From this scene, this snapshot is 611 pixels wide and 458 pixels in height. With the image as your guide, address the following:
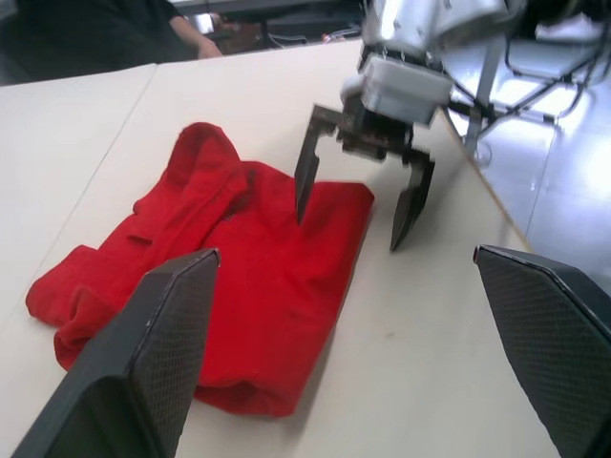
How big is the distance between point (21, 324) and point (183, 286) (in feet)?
0.934

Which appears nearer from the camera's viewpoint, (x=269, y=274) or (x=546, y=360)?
(x=546, y=360)

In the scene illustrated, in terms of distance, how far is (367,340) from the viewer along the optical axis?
0.225 meters

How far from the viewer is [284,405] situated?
0.649 feet

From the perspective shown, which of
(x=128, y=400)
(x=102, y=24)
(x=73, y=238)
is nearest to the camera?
(x=128, y=400)

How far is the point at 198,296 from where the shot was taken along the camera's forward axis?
8.2 centimetres

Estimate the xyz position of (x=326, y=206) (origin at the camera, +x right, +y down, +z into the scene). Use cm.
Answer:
(1.6, -1.7, 30.3)

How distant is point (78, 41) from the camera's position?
86.3cm

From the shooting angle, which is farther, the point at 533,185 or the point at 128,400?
the point at 533,185

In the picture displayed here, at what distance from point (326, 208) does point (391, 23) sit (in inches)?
5.39

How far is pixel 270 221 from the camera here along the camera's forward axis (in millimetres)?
302

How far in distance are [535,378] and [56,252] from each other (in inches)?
14.45

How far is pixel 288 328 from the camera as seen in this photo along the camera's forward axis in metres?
0.228

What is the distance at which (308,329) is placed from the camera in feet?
0.748

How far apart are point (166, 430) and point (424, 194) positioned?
244 mm

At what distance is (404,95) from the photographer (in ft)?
0.709

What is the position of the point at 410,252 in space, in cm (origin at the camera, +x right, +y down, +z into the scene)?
(7.5, 1.7, 26.9)

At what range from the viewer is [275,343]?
0.220m

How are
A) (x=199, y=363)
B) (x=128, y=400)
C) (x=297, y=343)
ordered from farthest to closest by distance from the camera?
(x=297, y=343) > (x=199, y=363) > (x=128, y=400)

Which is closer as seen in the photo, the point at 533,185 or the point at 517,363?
the point at 517,363

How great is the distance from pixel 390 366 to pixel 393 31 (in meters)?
0.200

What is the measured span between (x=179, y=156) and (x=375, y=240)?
0.213 metres

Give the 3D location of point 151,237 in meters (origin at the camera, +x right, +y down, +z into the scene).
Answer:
(-0.131, 0.008, 0.319)
